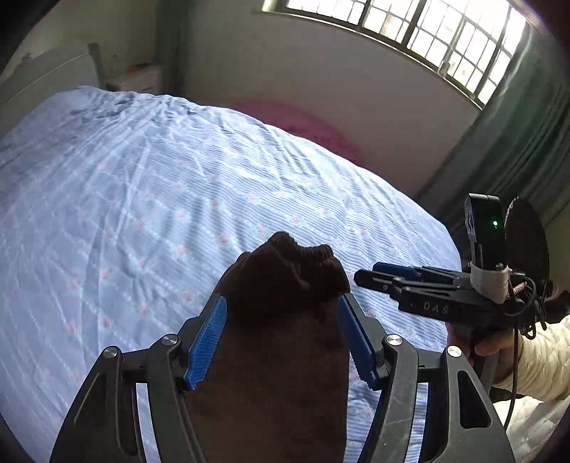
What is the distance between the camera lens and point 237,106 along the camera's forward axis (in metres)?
1.21

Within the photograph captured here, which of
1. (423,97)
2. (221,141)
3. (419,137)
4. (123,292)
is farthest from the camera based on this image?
(419,137)

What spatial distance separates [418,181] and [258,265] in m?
1.43

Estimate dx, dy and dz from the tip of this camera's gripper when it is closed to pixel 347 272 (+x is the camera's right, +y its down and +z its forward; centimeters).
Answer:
(11.4, 2.0, 23.8)

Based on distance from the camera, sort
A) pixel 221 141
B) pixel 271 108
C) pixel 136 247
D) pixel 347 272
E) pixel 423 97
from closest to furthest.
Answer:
pixel 136 247
pixel 347 272
pixel 221 141
pixel 423 97
pixel 271 108

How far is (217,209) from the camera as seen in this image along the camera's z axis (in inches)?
14.69

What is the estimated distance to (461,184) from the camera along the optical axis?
35.72 inches

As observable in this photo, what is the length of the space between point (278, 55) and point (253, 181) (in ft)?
3.77

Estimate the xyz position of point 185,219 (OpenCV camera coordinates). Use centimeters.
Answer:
(-16.5, -3.8, 34.7)

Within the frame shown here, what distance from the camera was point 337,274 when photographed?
0.24m

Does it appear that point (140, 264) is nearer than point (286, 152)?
Yes

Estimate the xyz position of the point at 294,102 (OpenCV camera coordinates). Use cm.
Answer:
(7.5, -89.7, 120.2)

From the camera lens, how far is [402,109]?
3.086 ft

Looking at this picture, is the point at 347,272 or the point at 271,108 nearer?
the point at 347,272

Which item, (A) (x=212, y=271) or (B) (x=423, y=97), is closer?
(A) (x=212, y=271)

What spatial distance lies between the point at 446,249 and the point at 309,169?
44.4 cm

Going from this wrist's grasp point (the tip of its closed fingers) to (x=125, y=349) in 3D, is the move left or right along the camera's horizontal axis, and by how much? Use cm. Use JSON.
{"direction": "left", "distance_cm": 21.3}

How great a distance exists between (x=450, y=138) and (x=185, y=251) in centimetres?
142.9

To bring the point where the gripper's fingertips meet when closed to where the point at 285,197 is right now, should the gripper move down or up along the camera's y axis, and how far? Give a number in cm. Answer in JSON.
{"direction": "up", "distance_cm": 12.3}

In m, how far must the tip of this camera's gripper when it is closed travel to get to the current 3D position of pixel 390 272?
0.17

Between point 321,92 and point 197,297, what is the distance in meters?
1.31

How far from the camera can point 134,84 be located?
3.218 ft

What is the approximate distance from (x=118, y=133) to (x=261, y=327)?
0.64m

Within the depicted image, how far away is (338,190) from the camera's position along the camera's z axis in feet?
1.59

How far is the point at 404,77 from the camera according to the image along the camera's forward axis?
78.9cm

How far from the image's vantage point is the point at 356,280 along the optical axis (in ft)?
0.72

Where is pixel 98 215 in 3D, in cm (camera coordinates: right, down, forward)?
(-34.4, -4.9, 30.1)
